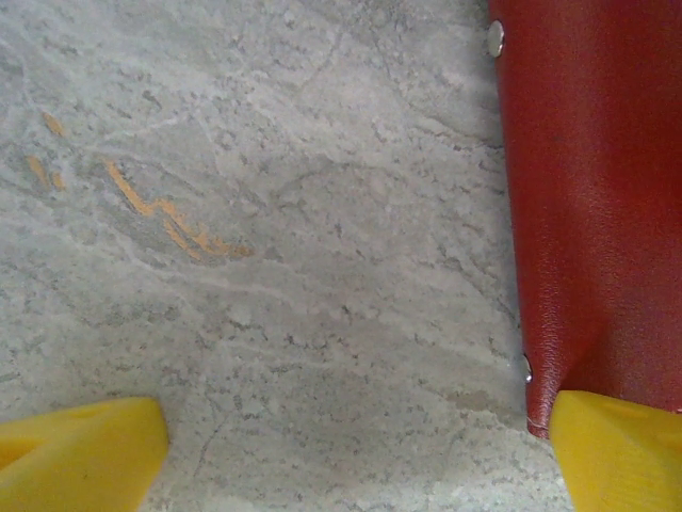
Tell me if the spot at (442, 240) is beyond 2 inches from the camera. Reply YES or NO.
YES
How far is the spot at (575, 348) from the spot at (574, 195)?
1.3 inches
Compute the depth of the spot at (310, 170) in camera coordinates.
3.5 inches
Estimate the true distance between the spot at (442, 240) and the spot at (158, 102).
2.6 inches
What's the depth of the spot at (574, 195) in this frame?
3.4 inches
